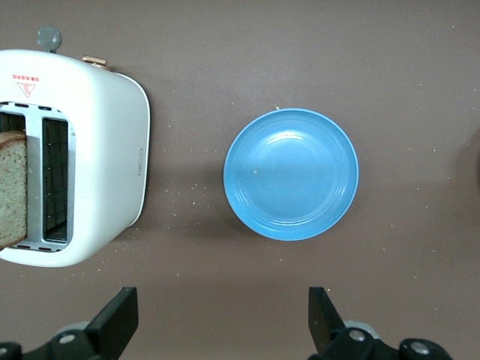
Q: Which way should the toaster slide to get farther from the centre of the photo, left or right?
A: left
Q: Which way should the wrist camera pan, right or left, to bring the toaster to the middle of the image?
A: left
